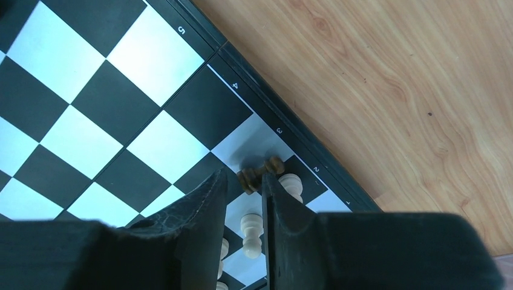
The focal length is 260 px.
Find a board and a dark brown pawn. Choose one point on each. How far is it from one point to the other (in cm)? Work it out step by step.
Board: at (140, 108), depth ≈ 14.3 cm
Dark brown pawn: at (250, 174), depth ≈ 15.8 cm
Gap in the image plane ≈ 7.2 cm
Depth gap = 15.8 - 14.3 = 1.5 cm
Distance = √(gap in the image plane² + depth gap²) = √(7.2² + 1.5²) = 7.4 cm
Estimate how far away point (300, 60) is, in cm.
15.1
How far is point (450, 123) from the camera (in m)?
0.17
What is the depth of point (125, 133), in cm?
14.9
